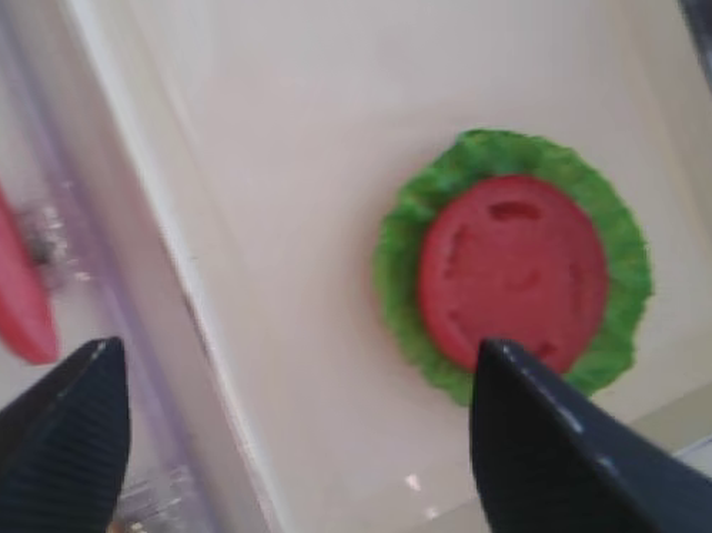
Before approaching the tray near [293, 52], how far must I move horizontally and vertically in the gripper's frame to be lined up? 0.1 centimetres to the left / 2.4 centimetres up
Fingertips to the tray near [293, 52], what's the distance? around 19.5 centimetres
